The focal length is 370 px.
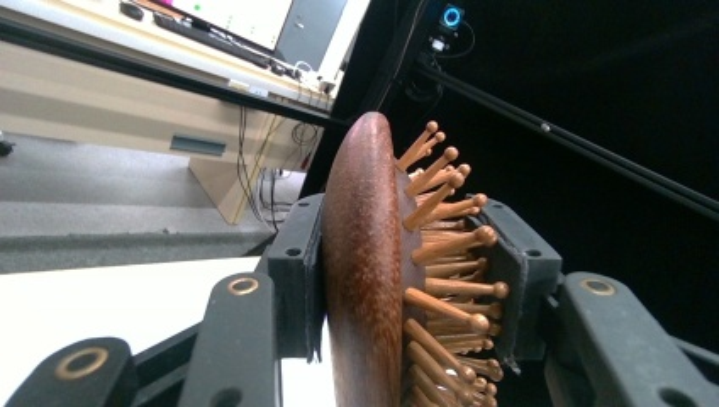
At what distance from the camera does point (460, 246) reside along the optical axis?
92mm

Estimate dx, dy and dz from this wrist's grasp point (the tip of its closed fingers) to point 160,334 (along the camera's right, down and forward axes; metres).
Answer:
(-0.222, 0.132, 0.274)

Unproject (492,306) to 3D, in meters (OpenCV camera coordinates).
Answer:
(0.032, 0.025, 0.088)

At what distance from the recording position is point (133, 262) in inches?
50.96

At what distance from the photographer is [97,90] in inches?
45.45

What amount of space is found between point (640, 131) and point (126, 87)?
5.091 ft

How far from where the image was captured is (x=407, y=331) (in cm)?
8.4

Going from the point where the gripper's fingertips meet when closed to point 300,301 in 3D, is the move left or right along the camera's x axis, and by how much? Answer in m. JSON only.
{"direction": "left", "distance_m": 0.023}

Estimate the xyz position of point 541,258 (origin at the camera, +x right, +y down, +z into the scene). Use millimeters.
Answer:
(40, 12, 80)

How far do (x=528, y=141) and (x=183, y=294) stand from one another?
1111mm

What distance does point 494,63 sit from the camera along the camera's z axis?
4.262 feet

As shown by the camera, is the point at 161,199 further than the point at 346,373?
Yes

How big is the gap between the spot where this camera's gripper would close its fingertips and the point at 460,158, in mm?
1337

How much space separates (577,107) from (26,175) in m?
1.981

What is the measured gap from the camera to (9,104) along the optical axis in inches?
41.52

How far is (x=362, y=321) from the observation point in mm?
74

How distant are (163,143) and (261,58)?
560 mm

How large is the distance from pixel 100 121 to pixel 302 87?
2.543ft

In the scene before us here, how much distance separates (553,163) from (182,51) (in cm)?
124.6

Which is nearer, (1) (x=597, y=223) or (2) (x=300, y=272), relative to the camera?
(2) (x=300, y=272)

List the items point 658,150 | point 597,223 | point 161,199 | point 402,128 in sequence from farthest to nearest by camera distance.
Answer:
point 161,199
point 402,128
point 597,223
point 658,150

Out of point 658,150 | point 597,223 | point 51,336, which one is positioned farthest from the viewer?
point 597,223

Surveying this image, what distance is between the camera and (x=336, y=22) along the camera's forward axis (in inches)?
171.95

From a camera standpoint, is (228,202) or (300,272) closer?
(300,272)

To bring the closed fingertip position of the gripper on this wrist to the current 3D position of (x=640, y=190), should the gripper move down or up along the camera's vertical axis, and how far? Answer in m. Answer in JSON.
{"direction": "up", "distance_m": 0.042}

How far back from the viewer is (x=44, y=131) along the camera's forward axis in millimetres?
1143

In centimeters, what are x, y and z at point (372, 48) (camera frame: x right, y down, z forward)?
(4.5, -57.5, 136.1)
